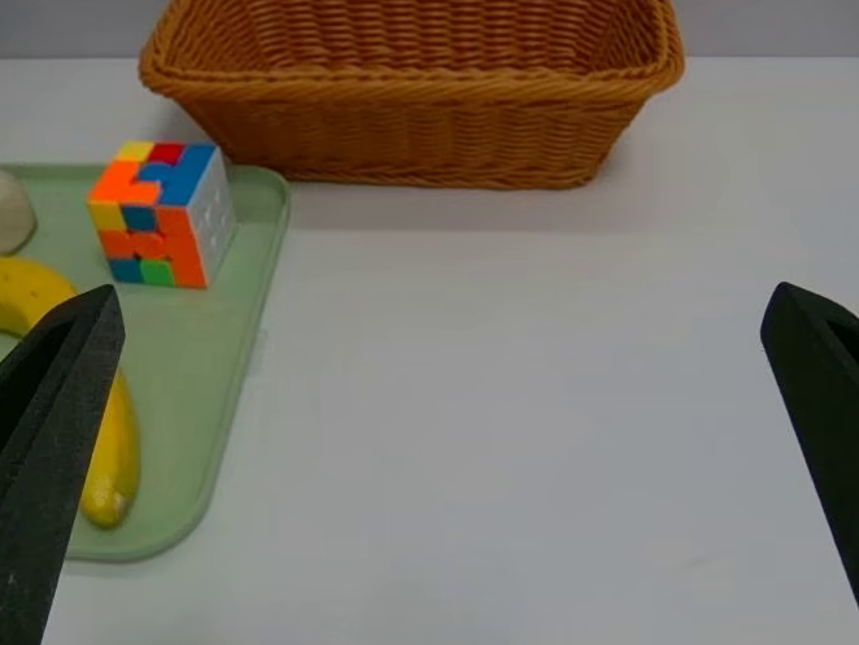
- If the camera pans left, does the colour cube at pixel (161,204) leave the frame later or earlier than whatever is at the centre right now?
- later
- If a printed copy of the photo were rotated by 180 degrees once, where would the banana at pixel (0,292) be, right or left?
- right
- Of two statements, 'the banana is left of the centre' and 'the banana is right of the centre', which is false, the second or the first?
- the second
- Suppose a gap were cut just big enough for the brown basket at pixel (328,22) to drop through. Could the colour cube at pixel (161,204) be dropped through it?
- yes
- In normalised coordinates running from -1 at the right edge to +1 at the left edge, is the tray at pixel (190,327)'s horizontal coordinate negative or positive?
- positive
